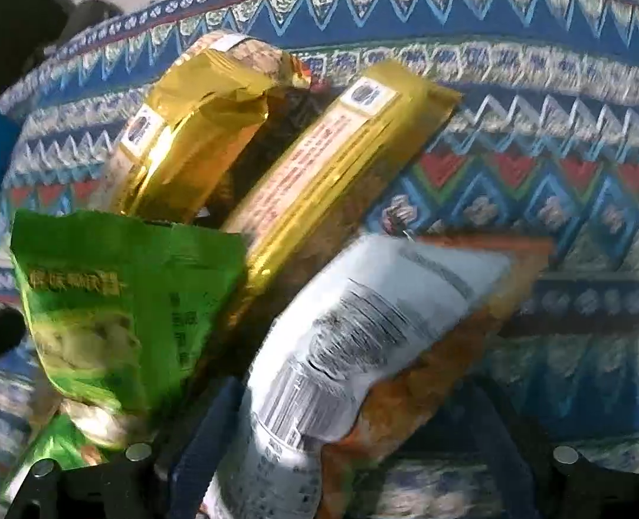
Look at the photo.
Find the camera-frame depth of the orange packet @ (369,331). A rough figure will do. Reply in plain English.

The z-distance from the camera to the orange packet @ (369,331) is 9 centimeters.

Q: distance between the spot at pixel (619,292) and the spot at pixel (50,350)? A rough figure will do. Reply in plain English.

As the crow flies, the spot at pixel (619,292) to the spot at pixel (50,350) is 21 centimeters.

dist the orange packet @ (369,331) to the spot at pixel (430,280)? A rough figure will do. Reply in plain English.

The real-world distance between the orange packet @ (369,331) and the spot at pixel (430,280) is approximately 2 centimeters.

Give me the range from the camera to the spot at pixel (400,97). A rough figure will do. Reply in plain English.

Judging by eye, the spot at pixel (400,97) is 14 centimeters from the camera.

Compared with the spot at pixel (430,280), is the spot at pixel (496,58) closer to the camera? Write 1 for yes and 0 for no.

0

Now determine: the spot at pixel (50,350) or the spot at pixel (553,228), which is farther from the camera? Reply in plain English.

Of the pair the spot at pixel (50,350) and the spot at pixel (553,228), the one farther out is the spot at pixel (553,228).

